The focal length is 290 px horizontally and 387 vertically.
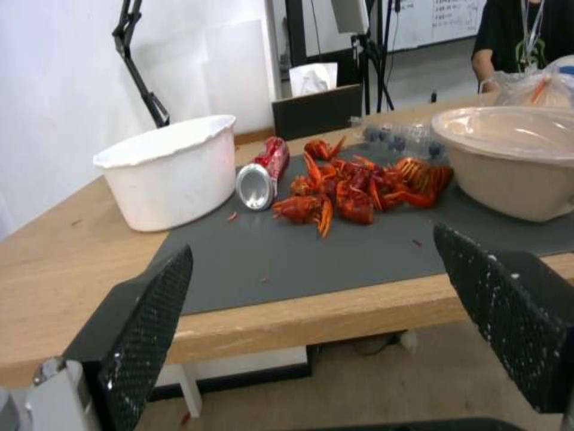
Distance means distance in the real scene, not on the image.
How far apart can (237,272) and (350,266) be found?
0.396 feet

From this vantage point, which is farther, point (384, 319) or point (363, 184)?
point (363, 184)

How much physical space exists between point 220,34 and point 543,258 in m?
0.73

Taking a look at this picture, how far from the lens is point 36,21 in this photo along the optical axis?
757 mm

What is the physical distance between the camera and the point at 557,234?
281 mm

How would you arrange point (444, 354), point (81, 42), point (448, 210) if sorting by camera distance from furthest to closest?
1. point (444, 354)
2. point (81, 42)
3. point (448, 210)

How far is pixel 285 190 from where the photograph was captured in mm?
487

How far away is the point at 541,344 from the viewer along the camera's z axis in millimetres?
70

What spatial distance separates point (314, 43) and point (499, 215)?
244.0cm

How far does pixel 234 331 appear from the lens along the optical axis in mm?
255

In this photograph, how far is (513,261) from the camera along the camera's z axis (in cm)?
8.6

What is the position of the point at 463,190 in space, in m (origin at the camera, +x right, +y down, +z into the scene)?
(0.222, -0.027, 0.364)

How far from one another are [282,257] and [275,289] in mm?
47

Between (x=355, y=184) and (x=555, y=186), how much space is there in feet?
0.66

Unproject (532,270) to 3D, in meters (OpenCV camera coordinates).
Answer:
(0.069, 0.011, 0.082)

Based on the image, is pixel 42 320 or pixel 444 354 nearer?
pixel 42 320

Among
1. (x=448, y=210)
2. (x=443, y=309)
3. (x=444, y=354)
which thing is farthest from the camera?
(x=444, y=354)

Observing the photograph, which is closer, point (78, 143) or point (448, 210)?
point (448, 210)

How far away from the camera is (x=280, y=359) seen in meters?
1.21

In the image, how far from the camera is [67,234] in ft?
1.64

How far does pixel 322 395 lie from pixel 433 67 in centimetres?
245.1

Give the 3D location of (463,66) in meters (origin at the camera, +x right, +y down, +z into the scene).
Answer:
(1.591, -1.029, 2.615)

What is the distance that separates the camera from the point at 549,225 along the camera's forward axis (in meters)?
0.29
